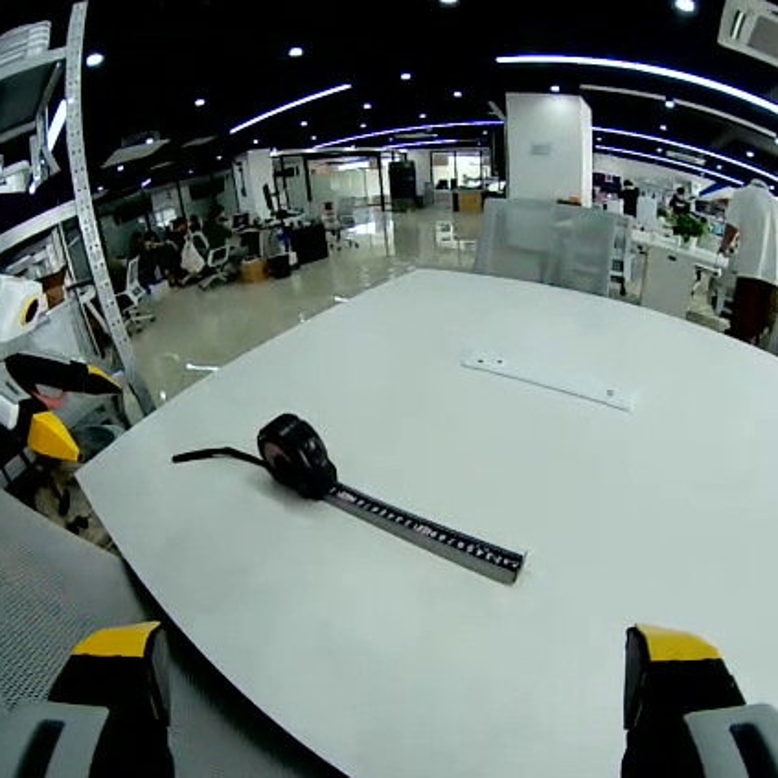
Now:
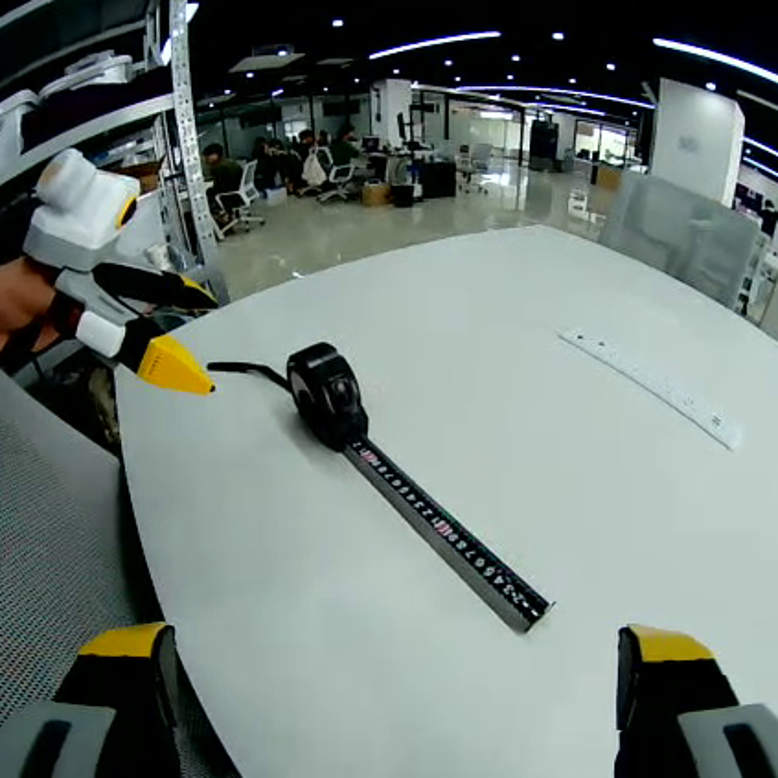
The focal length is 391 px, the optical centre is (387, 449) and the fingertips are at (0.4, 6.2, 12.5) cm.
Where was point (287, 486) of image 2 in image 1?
[281, 537]
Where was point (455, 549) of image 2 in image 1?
[438, 541]
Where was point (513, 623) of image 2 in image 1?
[502, 579]
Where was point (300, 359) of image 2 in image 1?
[270, 431]
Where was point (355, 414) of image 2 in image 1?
[325, 466]
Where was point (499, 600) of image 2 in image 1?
[486, 566]
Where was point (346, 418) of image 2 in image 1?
[319, 470]
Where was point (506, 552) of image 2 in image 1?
[475, 531]
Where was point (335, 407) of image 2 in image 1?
[311, 462]
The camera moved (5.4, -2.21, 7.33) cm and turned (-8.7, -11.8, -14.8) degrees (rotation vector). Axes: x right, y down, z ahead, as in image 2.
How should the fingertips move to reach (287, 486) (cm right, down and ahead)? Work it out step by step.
Match in image 1: (281, 537)
Lens distortion: small
With the camera's turn undone = (281, 537) rotated by (8.7, 11.8, 14.8) degrees = (354, 456)
Shift in x = 354 − 287 = 67 px
Pixels from centre = 354 − 387 = -33 px
Depth = (focal length × move right − pixels from centre × move ahead) ÷ shift = (391 × 5.4 − (-33) × 7.33) ÷ 67 = (2111.4 − (-241.89)) ÷ 67 = 2353.29 ÷ 67 = 35.1 cm
Right of the camera ≈ -9.2 cm
Down from the camera ≈ 3.4 cm
From the fingertips = (right, down, depth) − fingertips = (-9.2, 3.4, 35.1) − (0.4, 6.2, 12.5) = (-9.6, -2.8, 22.6) cm
Between the fingers? no
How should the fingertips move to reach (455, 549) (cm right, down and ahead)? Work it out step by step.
Match in image 1: (438, 541)
Lens distortion: small
With the camera's turn undone = (438, 541) rotated by (8.7, 11.8, 14.8) degrees = (501, 504)
Shift in x = 501 − 455 = 46 px
Pixels from centre = 501 − 387 = 114 px
Depth = (focal length × move right − pixels from centre × move ahead) ÷ shift = (391 × 5.4 − 114 × 7.33) ÷ 46 = (2111.4 − 835.62) ÷ 46 = 1275.78 ÷ 46 = 27.7 cm
Right of the camera ≈ 4.9 cm
Down from the camera ≈ 7.3 cm
From the fingertips = (right, down, depth) − fingertips = (4.9, 7.3, 27.7) − (0.4, 6.2, 12.5) = (4.5, 1.1, 15.2) cm
Between the fingers? no
